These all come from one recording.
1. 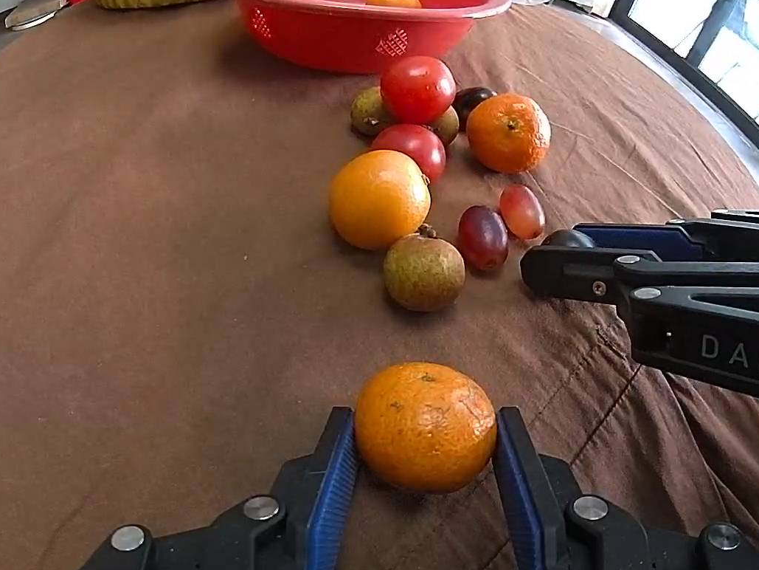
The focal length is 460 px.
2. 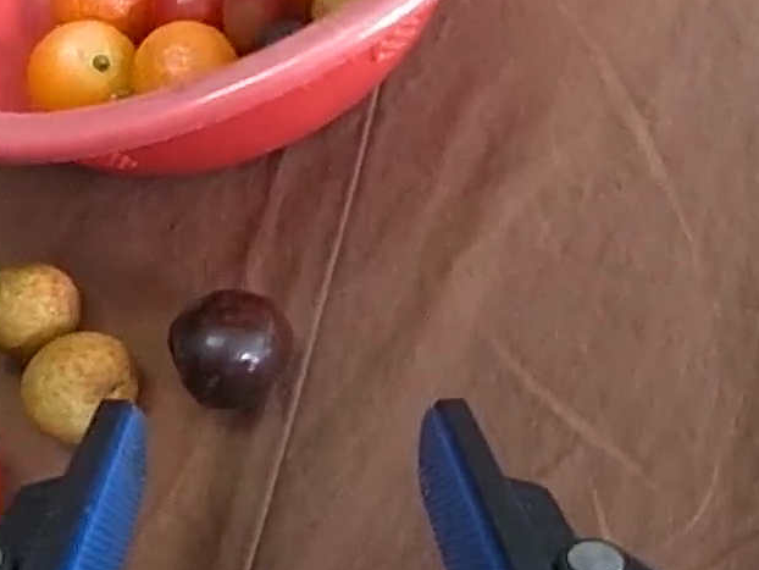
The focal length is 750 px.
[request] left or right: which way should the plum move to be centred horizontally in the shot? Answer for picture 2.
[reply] Right
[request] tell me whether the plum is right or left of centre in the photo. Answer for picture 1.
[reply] Right
